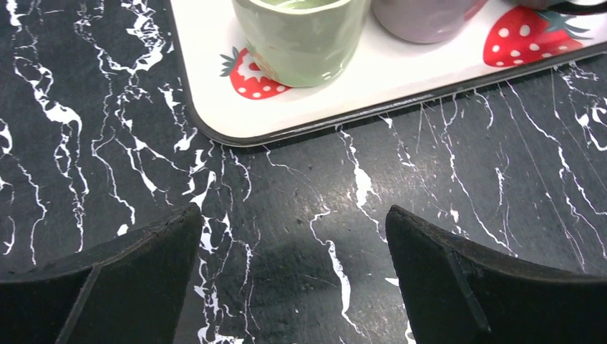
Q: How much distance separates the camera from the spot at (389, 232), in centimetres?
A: Roughly 14.7 centimetres.
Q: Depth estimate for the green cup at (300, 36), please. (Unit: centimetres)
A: It's 16.6 centimetres away.
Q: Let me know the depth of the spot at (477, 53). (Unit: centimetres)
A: 23.8 centimetres or so.
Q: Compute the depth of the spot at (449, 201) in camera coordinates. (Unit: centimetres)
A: 22.1 centimetres.
